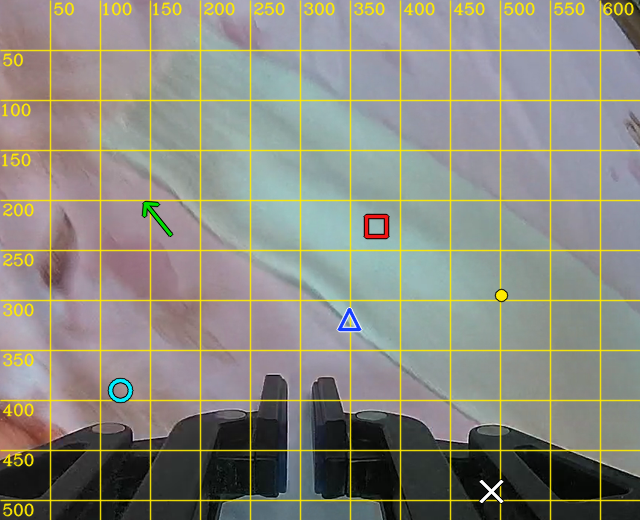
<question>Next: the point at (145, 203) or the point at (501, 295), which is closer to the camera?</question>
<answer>That would be the point at (145, 203).</answer>
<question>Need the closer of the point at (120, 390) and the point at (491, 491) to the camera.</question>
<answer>The point at (491, 491) is closer.</answer>
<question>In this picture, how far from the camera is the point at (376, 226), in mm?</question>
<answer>Depth: 191 millimetres.</answer>
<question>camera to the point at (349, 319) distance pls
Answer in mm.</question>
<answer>171 millimetres.</answer>
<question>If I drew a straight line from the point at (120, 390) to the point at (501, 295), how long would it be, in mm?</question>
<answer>Roughly 143 millimetres.</answer>
